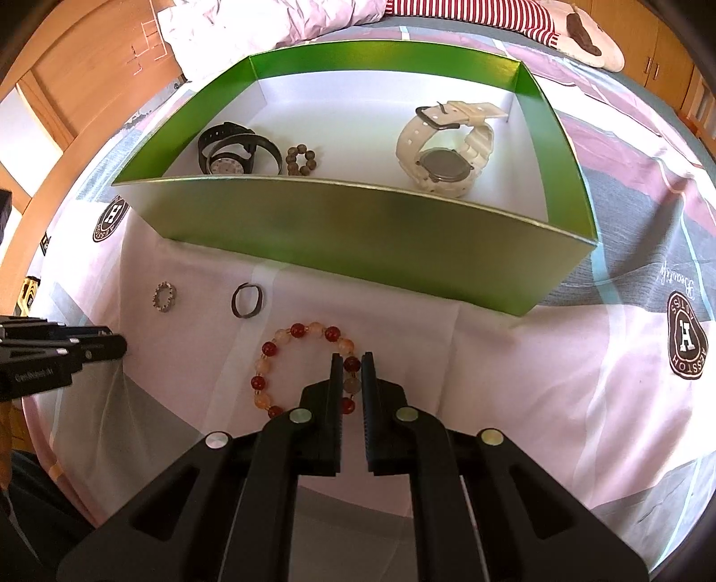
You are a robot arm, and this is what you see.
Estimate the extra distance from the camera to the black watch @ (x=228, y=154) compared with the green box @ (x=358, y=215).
About 7.8 cm further away.
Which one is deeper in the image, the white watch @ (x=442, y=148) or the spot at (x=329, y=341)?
The white watch @ (x=442, y=148) is farther.
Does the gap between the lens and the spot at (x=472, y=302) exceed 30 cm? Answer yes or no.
no
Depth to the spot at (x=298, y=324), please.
I'd estimate 14.5 cm.
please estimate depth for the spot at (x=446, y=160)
Depth: 16.4 cm.
